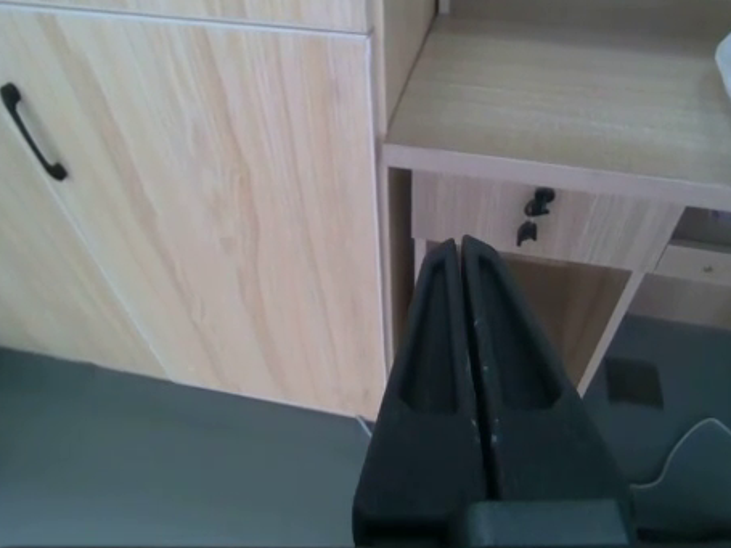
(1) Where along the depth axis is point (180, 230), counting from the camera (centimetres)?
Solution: 64.0 centimetres
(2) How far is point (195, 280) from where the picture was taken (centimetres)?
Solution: 70.6 centimetres
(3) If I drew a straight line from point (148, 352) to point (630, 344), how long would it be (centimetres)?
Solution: 87.2 centimetres
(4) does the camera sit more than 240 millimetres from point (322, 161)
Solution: yes
